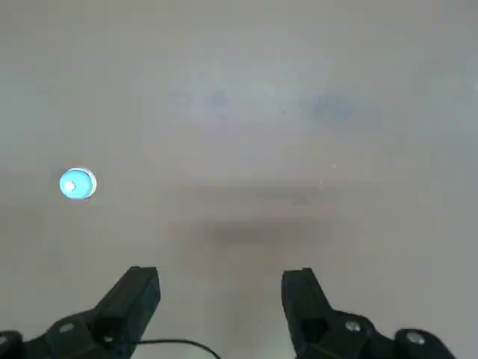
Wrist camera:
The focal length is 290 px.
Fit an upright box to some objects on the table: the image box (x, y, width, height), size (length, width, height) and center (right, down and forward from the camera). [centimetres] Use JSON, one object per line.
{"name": "light blue round cap", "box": [60, 169, 33, 31], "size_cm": [5.8, 5.3, 3.7], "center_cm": [-31.8, 0.9, 57.1]}

